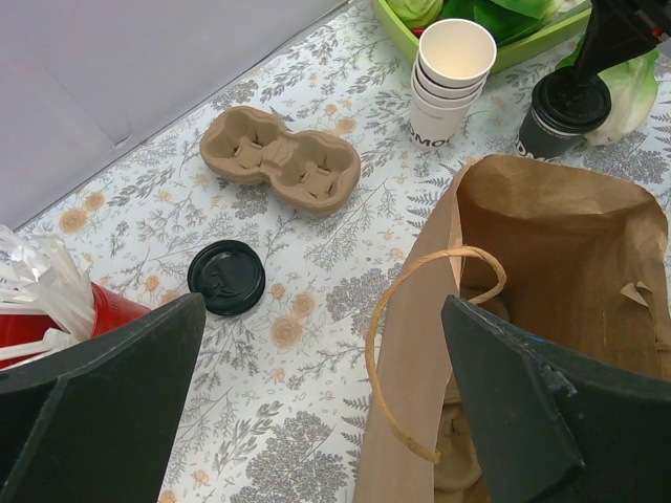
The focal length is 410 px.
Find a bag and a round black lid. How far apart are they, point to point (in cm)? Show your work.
Bag: pixel (577, 236), depth ~ 29.3 cm
Round black lid: pixel (574, 105), depth ~ 48.5 cm
Difference across the image ~ 20.1 cm
Depth difference = 48.5 - 29.3 = 19.2 cm
Total distance = sqrt(difference across the image**2 + depth difference**2) = sqrt(20.1**2 + 19.2**2) = 27.8 cm
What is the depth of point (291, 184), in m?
0.559
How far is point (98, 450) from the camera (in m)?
0.082
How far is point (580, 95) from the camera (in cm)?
48.7
